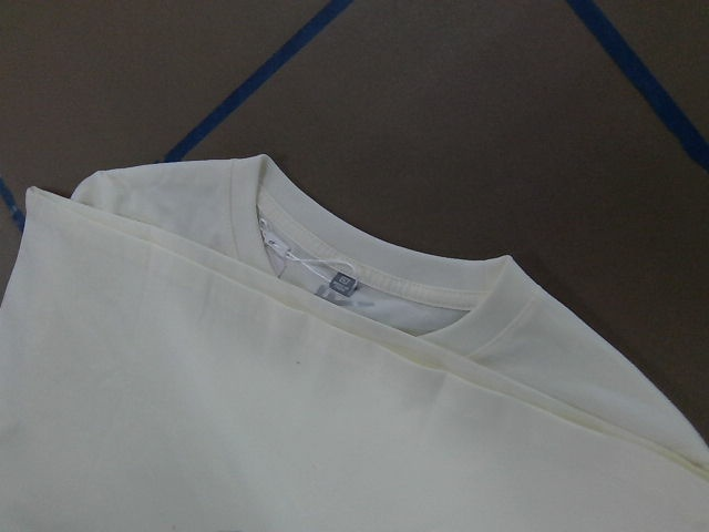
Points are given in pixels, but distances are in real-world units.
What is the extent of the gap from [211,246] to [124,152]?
103 mm

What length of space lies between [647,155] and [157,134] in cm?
30.7

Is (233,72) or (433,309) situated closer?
(433,309)

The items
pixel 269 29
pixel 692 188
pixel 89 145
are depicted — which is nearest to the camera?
pixel 692 188

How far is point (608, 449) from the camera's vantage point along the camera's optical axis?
0.871 ft

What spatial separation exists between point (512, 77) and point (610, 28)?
0.053 metres

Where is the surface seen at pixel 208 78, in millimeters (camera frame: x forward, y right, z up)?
(345, -99, 125)

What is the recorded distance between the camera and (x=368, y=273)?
30.6 cm

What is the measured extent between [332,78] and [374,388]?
19.1cm

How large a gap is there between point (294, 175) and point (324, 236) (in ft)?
0.147

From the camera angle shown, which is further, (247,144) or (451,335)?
(247,144)

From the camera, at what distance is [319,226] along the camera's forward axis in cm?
31.7

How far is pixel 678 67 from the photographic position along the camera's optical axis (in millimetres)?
254

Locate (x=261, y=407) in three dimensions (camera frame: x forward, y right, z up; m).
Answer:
(0.331, -0.061, -0.092)

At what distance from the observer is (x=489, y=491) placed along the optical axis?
284 mm

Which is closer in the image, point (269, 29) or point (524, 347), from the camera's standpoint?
point (524, 347)

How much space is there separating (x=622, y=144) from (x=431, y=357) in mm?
151

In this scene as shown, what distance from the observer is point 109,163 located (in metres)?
0.375

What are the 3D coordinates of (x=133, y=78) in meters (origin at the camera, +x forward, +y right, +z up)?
(0.366, -0.159, 0.133)

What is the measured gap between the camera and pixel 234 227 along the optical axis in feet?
1.105

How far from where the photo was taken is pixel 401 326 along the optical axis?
301mm

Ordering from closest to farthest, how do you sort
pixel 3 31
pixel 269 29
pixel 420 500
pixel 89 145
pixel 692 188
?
pixel 692 188 → pixel 420 500 → pixel 269 29 → pixel 89 145 → pixel 3 31

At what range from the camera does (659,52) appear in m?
0.256
